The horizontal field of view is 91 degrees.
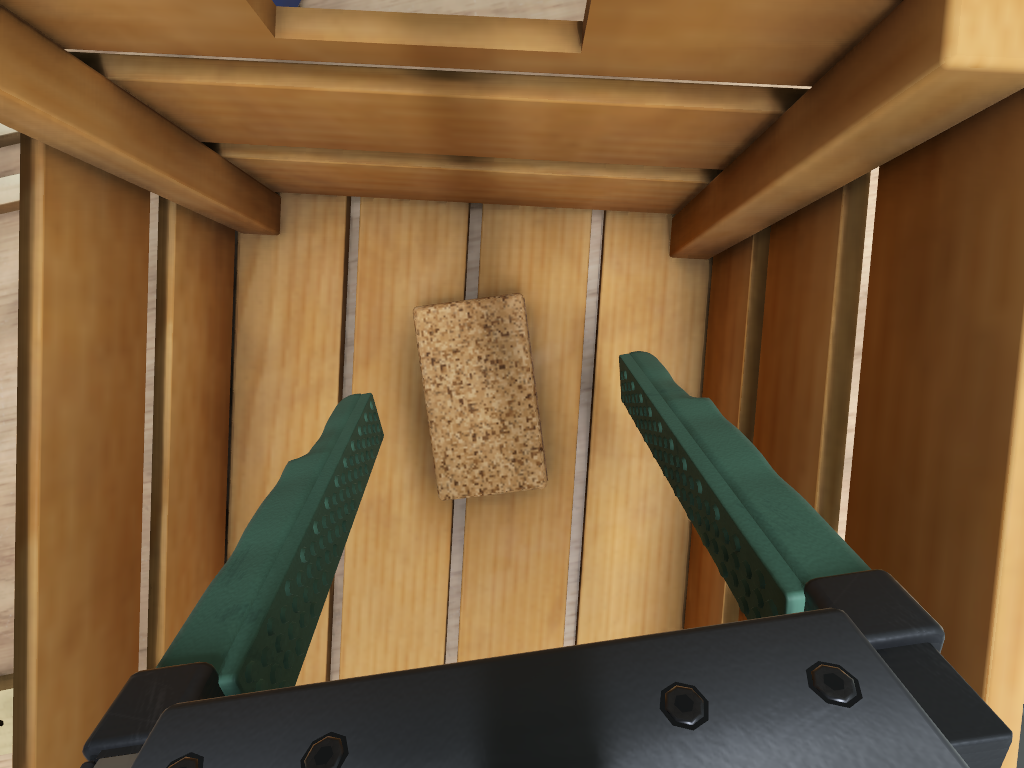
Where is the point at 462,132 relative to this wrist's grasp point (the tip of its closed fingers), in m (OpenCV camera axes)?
(-0.016, -0.105, 0.036)

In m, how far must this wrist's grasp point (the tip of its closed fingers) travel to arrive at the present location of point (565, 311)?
0.149

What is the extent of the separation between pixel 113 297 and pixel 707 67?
243mm

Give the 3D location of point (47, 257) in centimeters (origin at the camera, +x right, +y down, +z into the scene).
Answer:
(-16.9, -4.6, 18.3)

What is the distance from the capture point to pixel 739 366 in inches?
9.85

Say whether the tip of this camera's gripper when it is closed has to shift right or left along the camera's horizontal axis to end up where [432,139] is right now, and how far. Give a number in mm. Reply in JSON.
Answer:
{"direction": "left", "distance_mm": 29}

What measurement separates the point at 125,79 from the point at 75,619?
20.9 centimetres

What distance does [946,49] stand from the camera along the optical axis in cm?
10.5

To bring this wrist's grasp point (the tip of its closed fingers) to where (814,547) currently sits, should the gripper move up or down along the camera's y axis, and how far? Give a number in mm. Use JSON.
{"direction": "down", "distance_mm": 22}

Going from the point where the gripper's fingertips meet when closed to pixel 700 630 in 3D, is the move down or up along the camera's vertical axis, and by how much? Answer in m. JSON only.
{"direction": "down", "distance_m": 0.025}

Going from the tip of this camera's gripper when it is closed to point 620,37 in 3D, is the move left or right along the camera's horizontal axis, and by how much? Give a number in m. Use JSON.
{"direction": "right", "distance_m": 0.034}

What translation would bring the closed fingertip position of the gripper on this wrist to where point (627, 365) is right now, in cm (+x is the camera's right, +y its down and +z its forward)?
(4.0, -1.0, -1.3)

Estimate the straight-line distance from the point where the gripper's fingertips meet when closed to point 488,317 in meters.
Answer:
0.116

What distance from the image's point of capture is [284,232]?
12.04 inches

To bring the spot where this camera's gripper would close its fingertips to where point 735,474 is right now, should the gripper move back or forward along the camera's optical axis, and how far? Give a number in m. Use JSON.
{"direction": "back", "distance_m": 0.069}

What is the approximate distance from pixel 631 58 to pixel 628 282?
0.163 metres

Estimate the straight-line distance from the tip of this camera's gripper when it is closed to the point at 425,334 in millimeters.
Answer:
122

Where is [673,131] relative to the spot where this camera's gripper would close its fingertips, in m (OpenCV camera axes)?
(0.066, -0.100, 0.024)

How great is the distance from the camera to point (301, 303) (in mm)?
308

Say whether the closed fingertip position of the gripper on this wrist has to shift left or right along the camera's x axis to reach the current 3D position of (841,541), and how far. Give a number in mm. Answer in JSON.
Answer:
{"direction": "right", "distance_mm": 57}
